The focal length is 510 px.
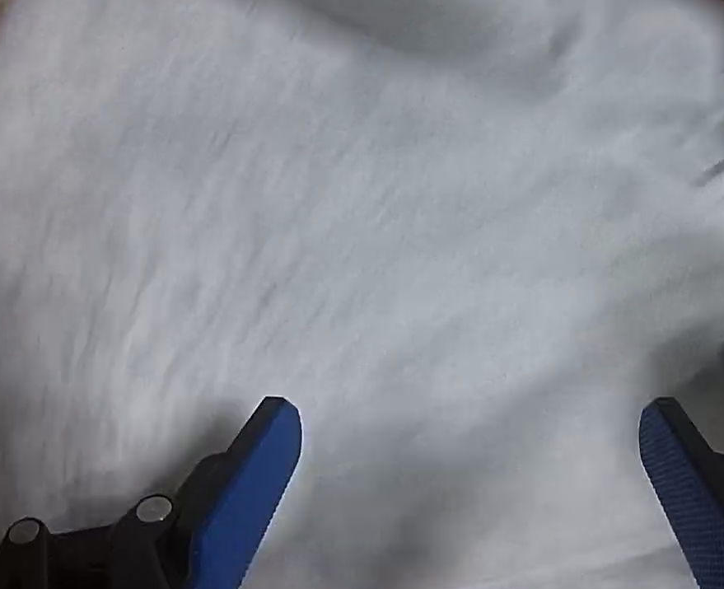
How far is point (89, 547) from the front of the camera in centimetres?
7.4

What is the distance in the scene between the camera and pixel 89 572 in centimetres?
6.9

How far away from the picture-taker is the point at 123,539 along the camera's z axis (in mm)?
72

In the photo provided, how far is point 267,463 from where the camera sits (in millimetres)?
102
